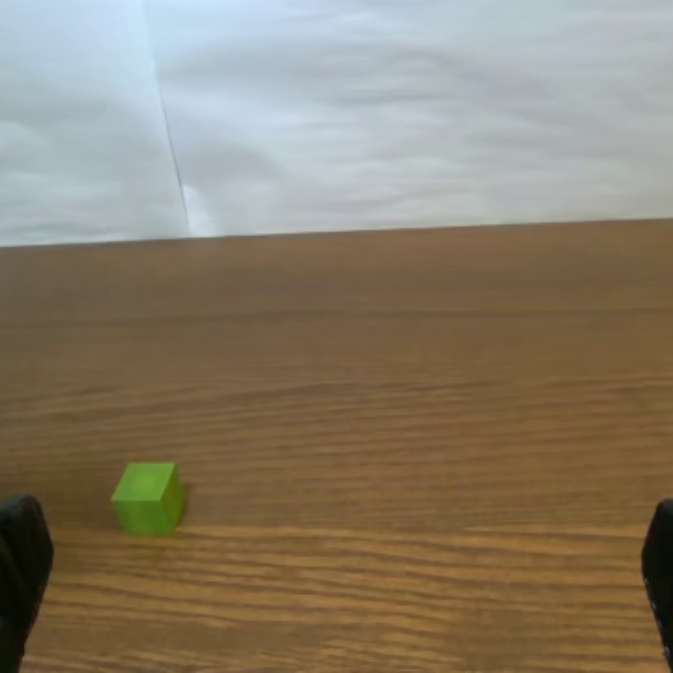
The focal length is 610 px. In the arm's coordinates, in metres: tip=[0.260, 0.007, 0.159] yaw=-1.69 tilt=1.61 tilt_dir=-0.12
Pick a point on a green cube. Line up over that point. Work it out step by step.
Green cube: at (148, 498)
Spot straight below the gripper: below the picture
Error right in the picture ≈ -0.122 m
Error up in the picture ≈ 0.144 m
Picture right, in the arm's axes = (cos(yaw), sin(yaw)) = (cos(-1.69), sin(-1.69)) = (-0.119, -0.993)
Picture up, in the arm's axes = (-sin(yaw), cos(yaw)) = (0.993, -0.119)
Move = error right × picture right + error up × picture up = -0.122 × (-0.119, -0.993) + 0.144 × (0.993, -0.119) = (0.158, 0.104) m
Target = tip + move = (0.260, 0.007) + (0.158, 0.104) = (0.418, 0.111) m
Distance to move = √(0.158² + 0.104²) = 0.189 m
Lined up before moving (within 0.02 m)? 0.189 ≥ 0.02, so no
